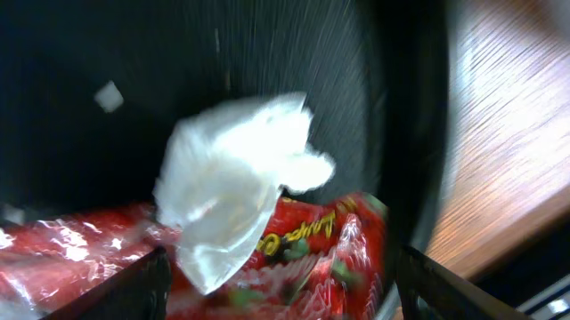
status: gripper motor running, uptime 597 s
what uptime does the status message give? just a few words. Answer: 597 s
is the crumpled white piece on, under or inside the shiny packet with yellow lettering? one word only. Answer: on
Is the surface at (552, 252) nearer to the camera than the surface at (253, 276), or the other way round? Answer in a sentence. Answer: Out of the surface at (253, 276) and the surface at (552, 252), closest to the camera is the surface at (253, 276).
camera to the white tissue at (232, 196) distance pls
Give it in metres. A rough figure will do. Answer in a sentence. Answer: The distance between the lens and the white tissue at (232, 196) is 0.09 m.
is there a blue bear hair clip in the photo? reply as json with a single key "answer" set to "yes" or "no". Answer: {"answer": "no"}
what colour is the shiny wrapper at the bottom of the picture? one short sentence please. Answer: the shiny wrapper is mostly red.
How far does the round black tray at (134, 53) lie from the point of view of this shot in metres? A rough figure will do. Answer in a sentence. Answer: The round black tray at (134, 53) lies at roughly 0.09 m from the camera.
